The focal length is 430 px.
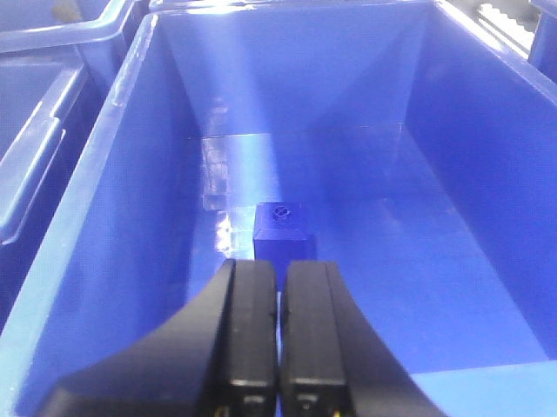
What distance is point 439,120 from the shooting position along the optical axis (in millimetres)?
490

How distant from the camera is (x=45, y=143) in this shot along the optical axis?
1.006 feet

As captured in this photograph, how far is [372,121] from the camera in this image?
59.1cm

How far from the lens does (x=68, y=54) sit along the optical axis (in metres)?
0.416

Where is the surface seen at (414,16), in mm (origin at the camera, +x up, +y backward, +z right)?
(204, -513, 173)

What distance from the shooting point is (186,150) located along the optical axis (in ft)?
1.852

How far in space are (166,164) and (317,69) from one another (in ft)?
0.756

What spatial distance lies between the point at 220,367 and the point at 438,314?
33.2 centimetres

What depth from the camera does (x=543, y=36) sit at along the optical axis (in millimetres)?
508

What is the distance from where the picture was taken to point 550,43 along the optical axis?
500 millimetres

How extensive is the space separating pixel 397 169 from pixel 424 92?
0.101 metres

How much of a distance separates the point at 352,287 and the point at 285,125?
27.3 cm

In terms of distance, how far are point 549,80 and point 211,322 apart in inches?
14.34

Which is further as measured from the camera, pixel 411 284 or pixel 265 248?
pixel 411 284

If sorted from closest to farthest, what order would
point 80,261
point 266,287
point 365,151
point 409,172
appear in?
point 266,287
point 80,261
point 409,172
point 365,151

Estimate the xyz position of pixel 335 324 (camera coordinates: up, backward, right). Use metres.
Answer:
(-0.027, -0.087, 0.014)

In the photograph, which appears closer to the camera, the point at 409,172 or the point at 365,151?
the point at 409,172

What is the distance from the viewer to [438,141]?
0.495 meters

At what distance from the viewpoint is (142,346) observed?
7.4 centimetres

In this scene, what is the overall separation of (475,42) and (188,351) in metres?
0.433

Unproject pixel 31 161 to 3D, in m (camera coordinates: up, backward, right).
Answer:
(0.019, -0.288, -0.156)

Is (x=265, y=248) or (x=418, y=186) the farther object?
(x=418, y=186)

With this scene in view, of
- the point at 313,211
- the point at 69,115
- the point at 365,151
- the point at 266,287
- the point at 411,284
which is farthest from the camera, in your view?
the point at 365,151
